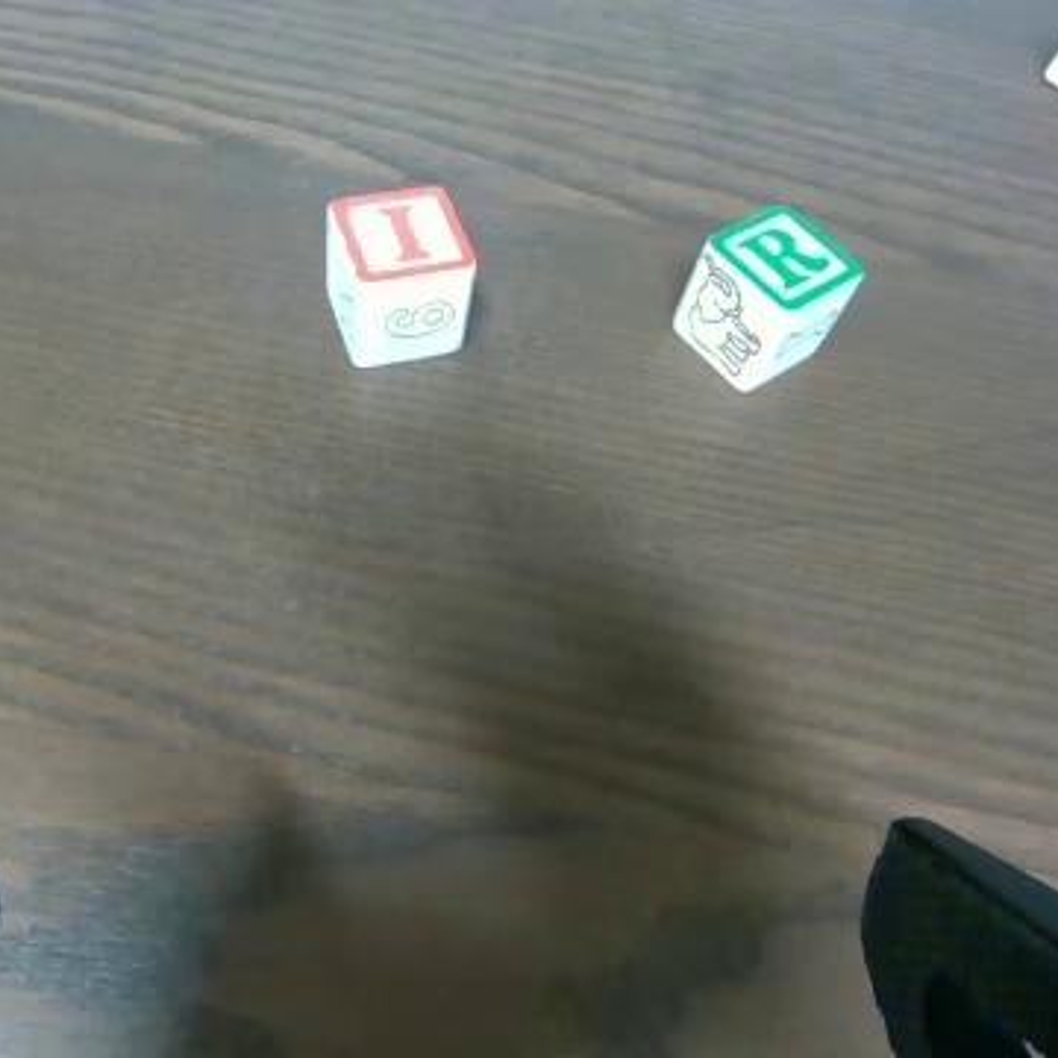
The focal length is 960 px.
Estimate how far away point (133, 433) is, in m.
0.23
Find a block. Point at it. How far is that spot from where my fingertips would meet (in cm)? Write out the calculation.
Where the fingertips would meet: at (412, 868), depth ≈ 9.5 cm
Block: at (404, 263), depth ≈ 22.3 cm
Forward = object depth - fingertip depth = 22.3 - 9.5 = 12.8 cm
Right of the fingertips ≈ -0.3 cm
Down from the fingertips ≈ -9.6 cm
Distance = sqrt(forward^2 + right^2 + down^2) = sqrt(12.8^2 + (-0.3)^2 + (-9.6)^2) = 16.0 cm
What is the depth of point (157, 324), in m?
0.25
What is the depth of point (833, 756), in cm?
20.1
